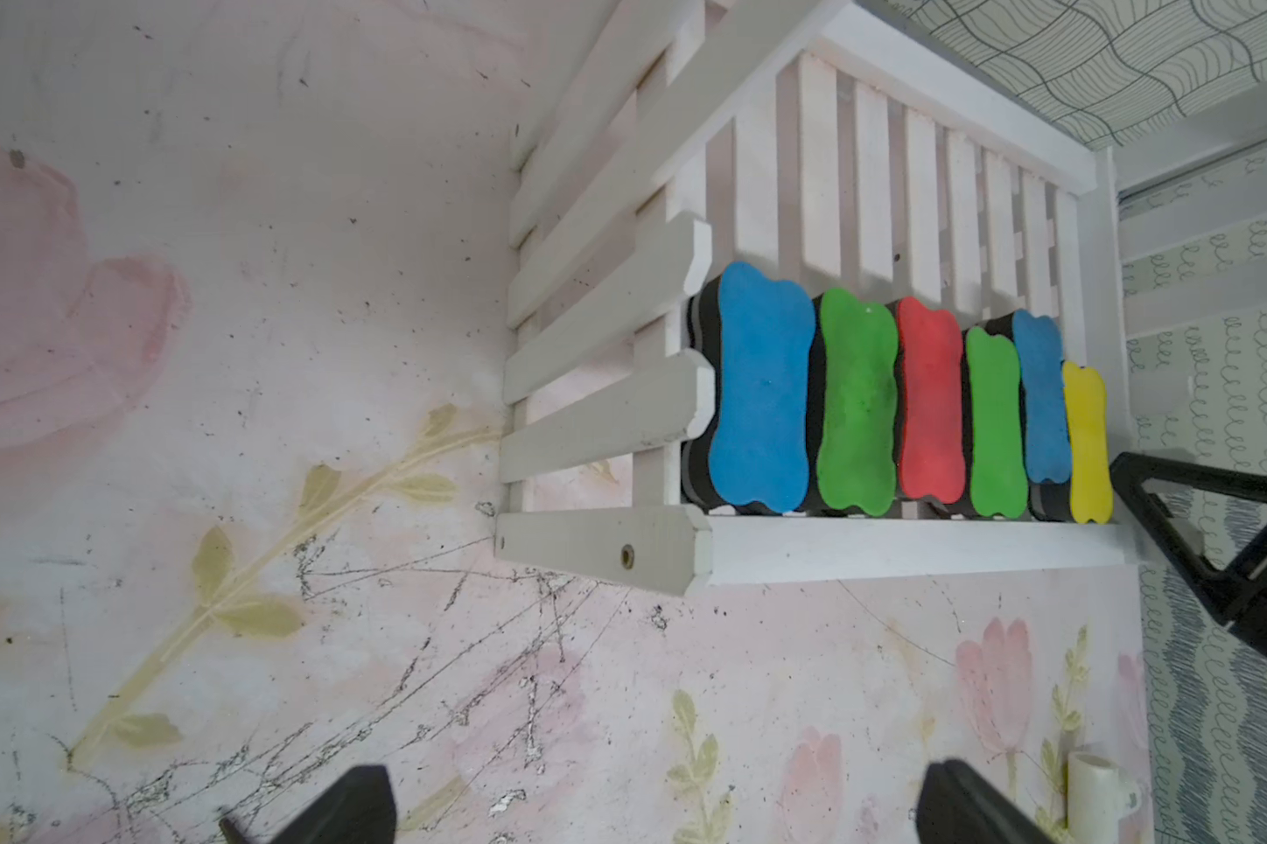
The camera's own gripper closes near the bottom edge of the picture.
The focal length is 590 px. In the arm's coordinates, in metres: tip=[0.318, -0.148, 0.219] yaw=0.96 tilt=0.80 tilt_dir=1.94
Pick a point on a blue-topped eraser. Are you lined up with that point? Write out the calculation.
Blue-topped eraser: pixel (1038, 340)
Going straight down, the gripper lands at: (437, 651)
Error right in the image ≈ 0.220 m
Error up in the image ≈ 0.126 m
Image right, in the arm's axes = (cos(yaw), sin(yaw)) = (cos(0.96), sin(0.96)) = (0.574, 0.819)
Image up, in the arm's axes = (-sin(yaw), cos(yaw)) = (-0.819, 0.574)
Move = error right × image right + error up × image up = 0.220 × (0.574, 0.819) + 0.126 × (-0.819, 0.574) = (0.023, 0.253) m
Target = tip + move = (0.318, -0.148) + (0.023, 0.253) = (0.341, 0.105) m
Distance to move = √(0.023² + 0.253²) = 0.254 m
Lined up (within 0.02 m)? 0.254 ≥ 0.02, so no
